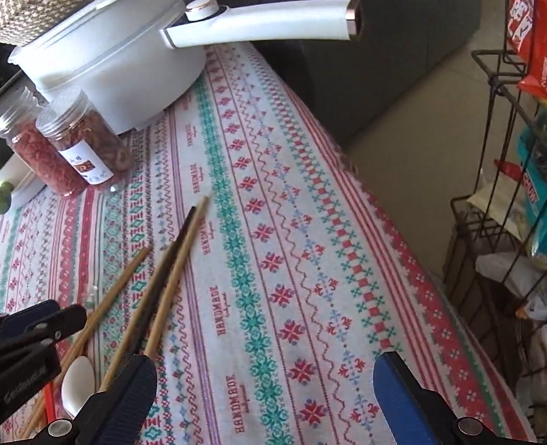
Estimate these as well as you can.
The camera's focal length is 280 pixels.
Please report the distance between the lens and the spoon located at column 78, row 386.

Somewhere near 0.221 meters.

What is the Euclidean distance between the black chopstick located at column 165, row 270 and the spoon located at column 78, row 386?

It comes to 0.127 meters.

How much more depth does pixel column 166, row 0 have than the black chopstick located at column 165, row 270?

About 0.046 meters further away.

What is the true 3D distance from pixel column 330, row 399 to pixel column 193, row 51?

My estimate is 0.418 meters.

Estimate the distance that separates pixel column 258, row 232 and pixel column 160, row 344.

About 0.120 meters.

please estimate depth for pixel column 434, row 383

Roughly 0.174 meters from the viewpoint.

